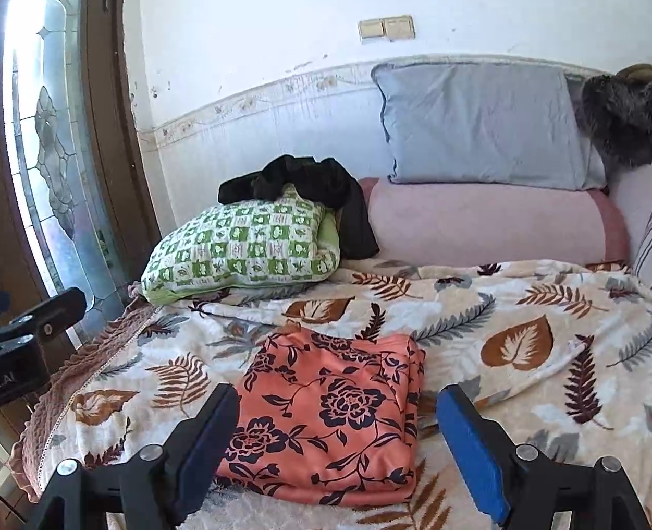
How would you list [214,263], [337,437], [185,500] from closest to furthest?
[185,500] < [337,437] < [214,263]

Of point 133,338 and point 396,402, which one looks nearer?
point 396,402

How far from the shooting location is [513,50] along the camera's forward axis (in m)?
0.706

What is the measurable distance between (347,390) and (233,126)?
106.2cm

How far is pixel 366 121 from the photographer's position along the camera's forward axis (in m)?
0.951

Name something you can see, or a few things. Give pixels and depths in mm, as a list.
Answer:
- green checked pillow (246, 250): 710 mm
- coral-orange floral garment (334, 412): 340 mm
- leaf-print blanket (564, 375): 365 mm

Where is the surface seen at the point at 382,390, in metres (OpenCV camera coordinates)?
(0.066, 0.147, 0.352)

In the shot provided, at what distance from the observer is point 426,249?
73.7cm

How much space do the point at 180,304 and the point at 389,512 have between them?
689mm

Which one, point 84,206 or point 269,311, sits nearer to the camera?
point 269,311

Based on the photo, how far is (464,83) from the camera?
0.727m

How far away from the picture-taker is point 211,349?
22.97 inches

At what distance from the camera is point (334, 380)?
1.295ft

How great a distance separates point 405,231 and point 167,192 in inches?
43.21

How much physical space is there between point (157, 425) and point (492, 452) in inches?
18.71

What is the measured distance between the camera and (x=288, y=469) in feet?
0.875

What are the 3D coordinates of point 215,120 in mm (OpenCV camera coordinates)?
(-426, -569, 1103)

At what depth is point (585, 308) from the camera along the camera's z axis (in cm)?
47.6
